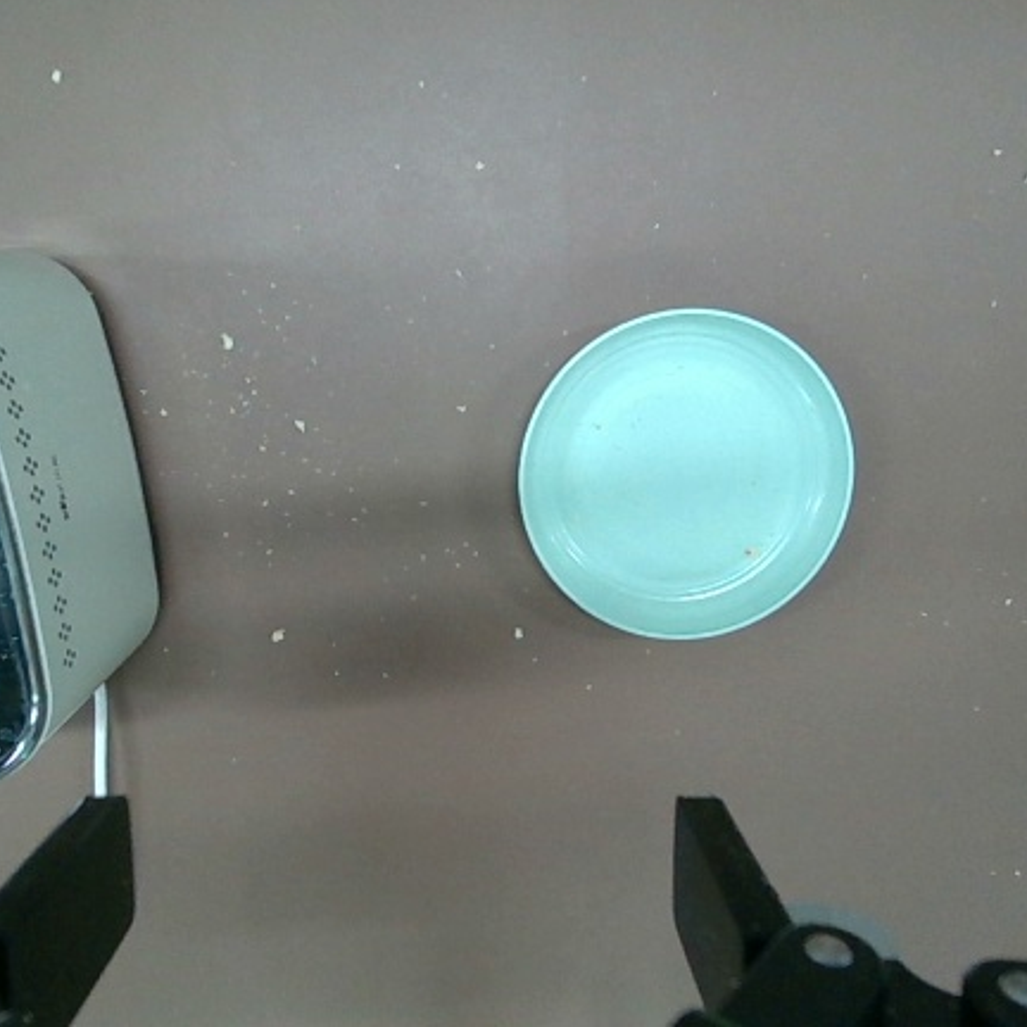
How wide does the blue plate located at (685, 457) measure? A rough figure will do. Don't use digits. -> twenty centimetres
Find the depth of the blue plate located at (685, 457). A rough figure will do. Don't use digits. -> fifty-six centimetres
